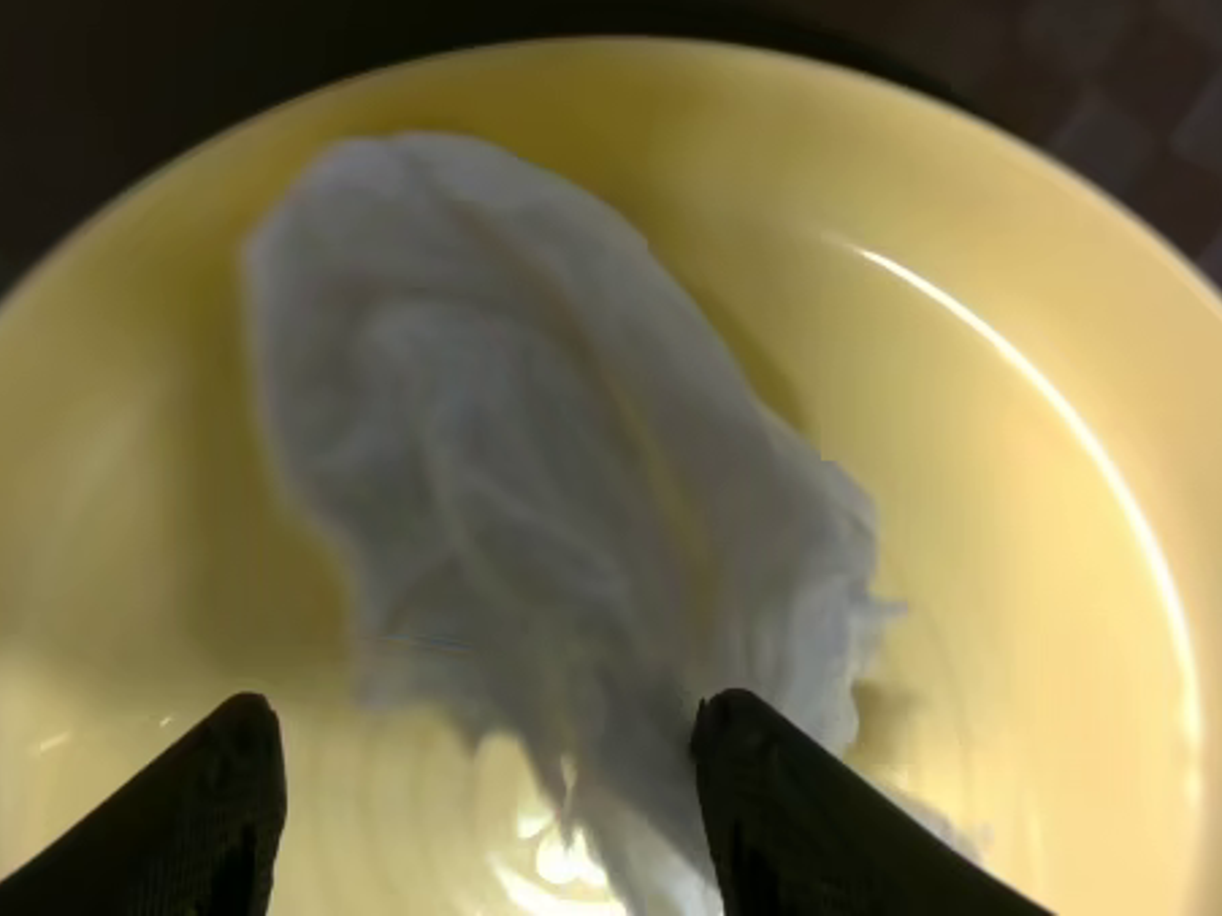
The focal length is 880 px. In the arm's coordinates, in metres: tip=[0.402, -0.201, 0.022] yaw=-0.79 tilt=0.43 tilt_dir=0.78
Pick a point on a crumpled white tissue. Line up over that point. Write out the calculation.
Crumpled white tissue: at (529, 483)
Going straight down, the gripper lands at: (473, 710)
Error right in the picture ~ 0.006 m
Error up in the picture ~ 0.028 m
Picture right, in the arm's axes = (cos(yaw), sin(yaw)) = (cos(-0.79), sin(-0.79)) = (0.704, -0.710)
Picture up, in the arm's axes = (-sin(yaw), cos(yaw)) = (0.710, 0.704)
Move = error right * picture right + error up * picture up = 0.006 * (0.704, -0.710) + 0.028 * (0.710, 0.704) = (0.024, 0.015) m
New position = tip + move = (0.402, -0.201) + (0.024, 0.015) = (0.426, -0.186) m
Distance to move = sqrt(0.024**2 + 0.015**2) = 0.028 m
Lined up before moving (within 0.02 m)? 0.028 >= 0.02, so no
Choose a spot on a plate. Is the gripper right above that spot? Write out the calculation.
Plate: at (14, 537)
Going straight down, the gripper lands at: (473, 710)
Error right in the picture ~ -0.055 m
Error up in the picture ~ 0.020 m
Picture right, in the arm's axes = (cos(yaw), sin(yaw)) = (cos(-0.79), sin(-0.79)) = (0.704, -0.710)
Picture up, in the arm's axes = (-sin(yaw), cos(yaw)) = (0.710, 0.704)
Move = error right * picture right + error up * picture up = -0.055 * (0.704, -0.710) + 0.020 * (0.710, 0.704) = (-0.025, 0.053) m
New position = tip + move = (0.402, -0.201) + (-0.025, 0.053) = (0.377, -0.148) m
Distance to move = sqrt((-0.025)**2 + 0.053**2) = 0.059 m
Lined up (within 0.02 m)? 0.059 >= 0.02, so no
